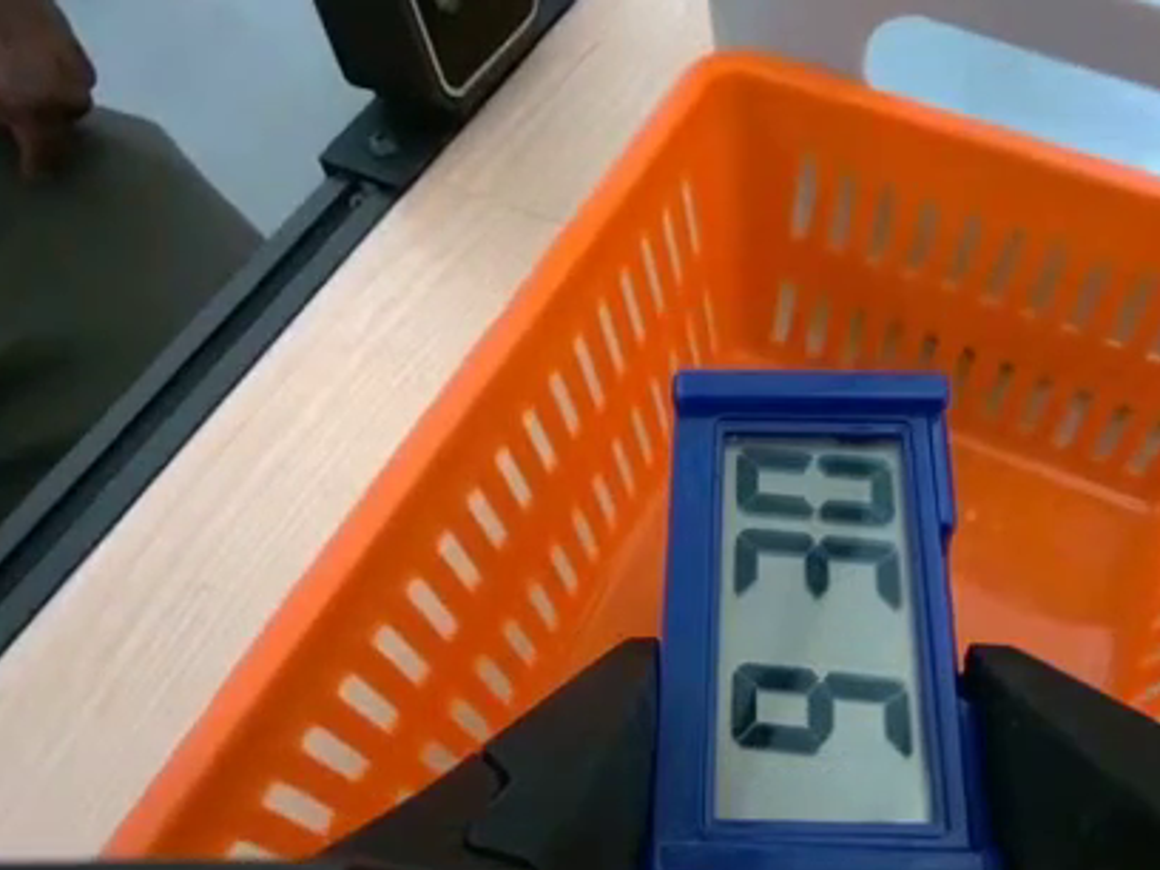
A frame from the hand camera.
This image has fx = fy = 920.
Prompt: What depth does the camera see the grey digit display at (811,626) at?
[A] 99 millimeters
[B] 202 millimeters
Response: [A] 99 millimeters

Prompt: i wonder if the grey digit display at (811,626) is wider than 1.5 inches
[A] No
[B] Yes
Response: [A] No

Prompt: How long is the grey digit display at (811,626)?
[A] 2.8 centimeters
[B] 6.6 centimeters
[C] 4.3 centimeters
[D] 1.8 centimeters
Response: [C] 4.3 centimeters

